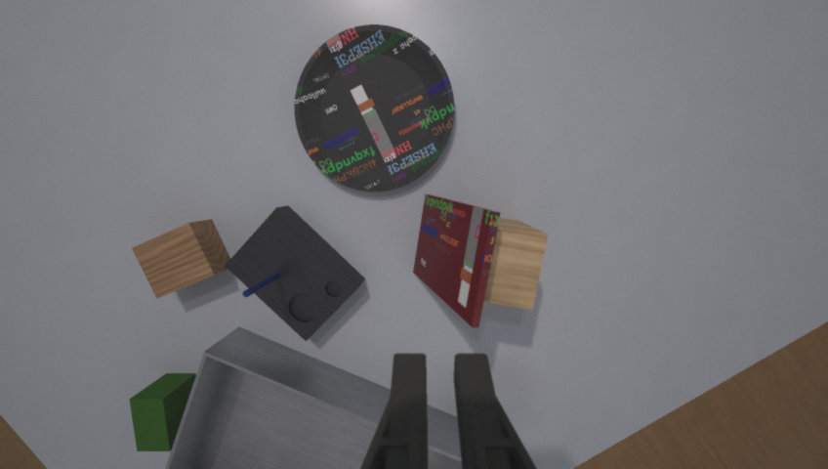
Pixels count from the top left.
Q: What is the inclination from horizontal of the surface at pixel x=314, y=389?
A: Roughly 90 degrees.
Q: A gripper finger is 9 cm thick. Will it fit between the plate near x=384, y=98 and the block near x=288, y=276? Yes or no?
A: No.
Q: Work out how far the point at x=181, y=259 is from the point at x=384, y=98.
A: Roughly 24 cm.
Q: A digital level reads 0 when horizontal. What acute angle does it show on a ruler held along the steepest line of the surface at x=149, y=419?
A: Roughly 0 degrees.
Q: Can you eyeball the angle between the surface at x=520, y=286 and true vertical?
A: Roughly 90 degrees.
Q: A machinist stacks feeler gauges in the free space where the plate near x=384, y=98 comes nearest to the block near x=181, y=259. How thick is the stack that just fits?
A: Roughly 12 cm.
